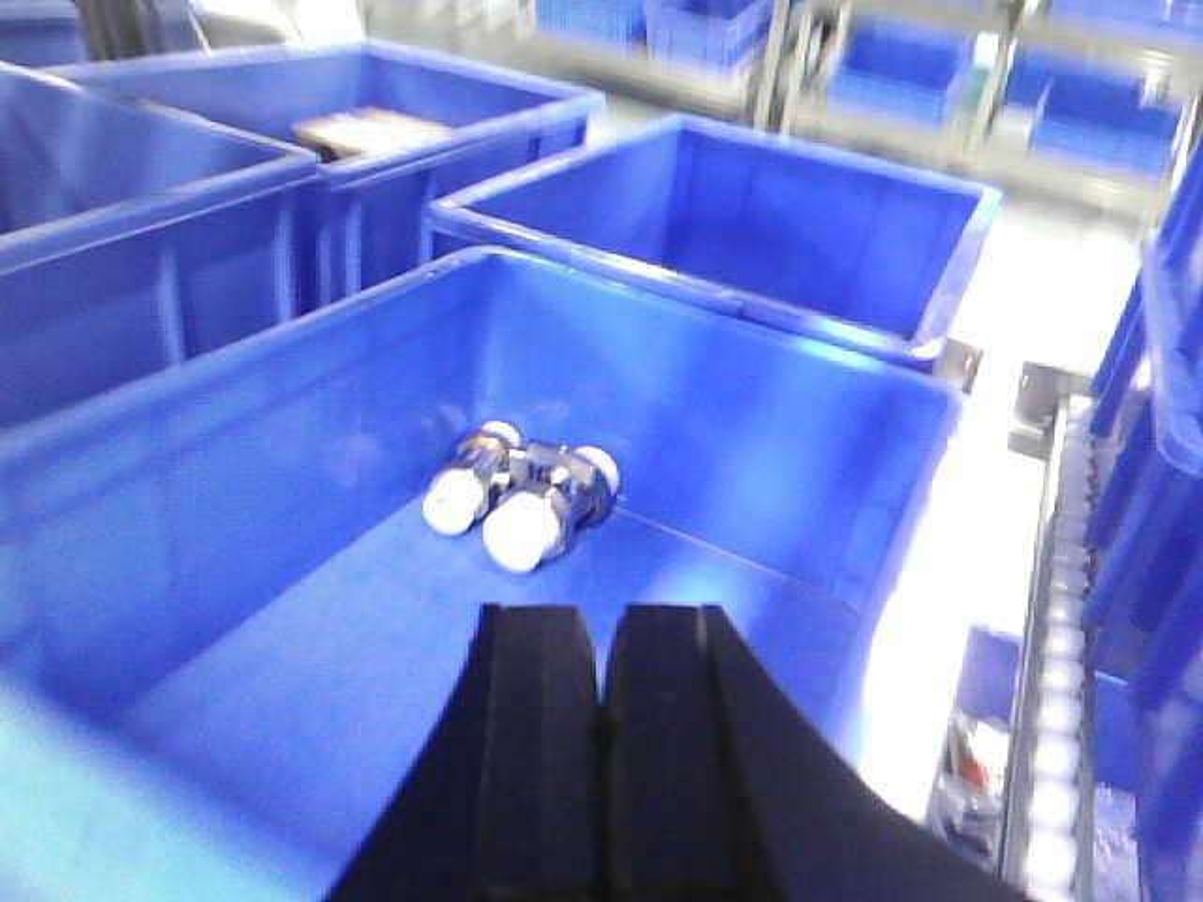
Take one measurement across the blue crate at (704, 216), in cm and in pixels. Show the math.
Real size ≈ 35.2 cm
Edges: (520, 173), (966, 279)
Size in the image = √((966 − 520)² + (279 − 173)²) = 458 px
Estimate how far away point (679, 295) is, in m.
0.593
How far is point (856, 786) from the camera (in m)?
0.081
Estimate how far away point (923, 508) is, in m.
0.432
